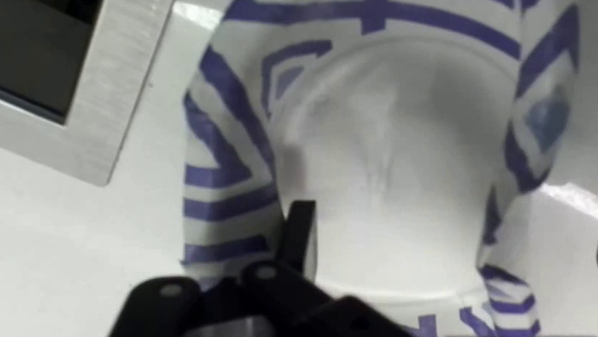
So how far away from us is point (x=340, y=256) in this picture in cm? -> 19.3 centimeters
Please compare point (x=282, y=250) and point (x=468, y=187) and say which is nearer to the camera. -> point (x=282, y=250)
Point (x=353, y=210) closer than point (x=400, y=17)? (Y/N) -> N
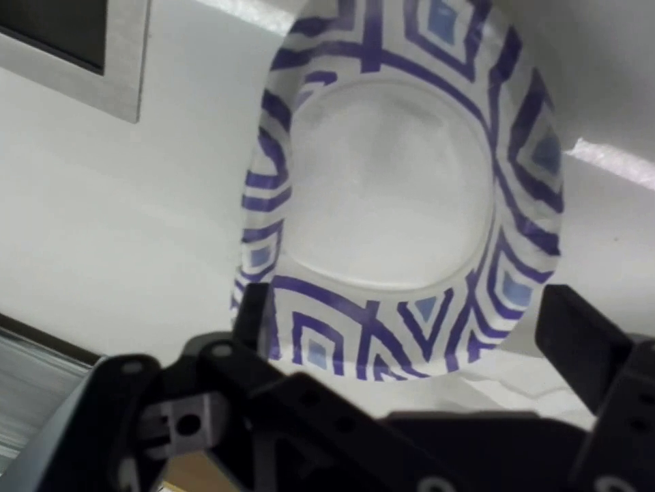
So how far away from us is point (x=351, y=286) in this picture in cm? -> 24.3 centimeters
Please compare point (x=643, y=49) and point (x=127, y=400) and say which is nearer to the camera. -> point (x=127, y=400)
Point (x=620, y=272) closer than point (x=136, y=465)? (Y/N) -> N
